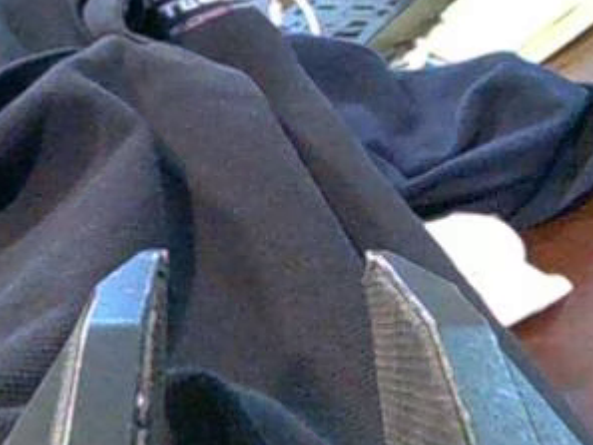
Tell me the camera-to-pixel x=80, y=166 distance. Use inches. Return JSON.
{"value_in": 7.8}
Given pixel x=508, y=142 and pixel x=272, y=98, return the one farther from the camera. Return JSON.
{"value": "pixel x=508, y=142"}
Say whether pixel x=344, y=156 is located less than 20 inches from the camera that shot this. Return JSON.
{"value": true}
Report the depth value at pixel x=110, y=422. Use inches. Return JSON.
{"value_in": 3.0}
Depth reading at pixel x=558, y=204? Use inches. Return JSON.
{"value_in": 12.2}
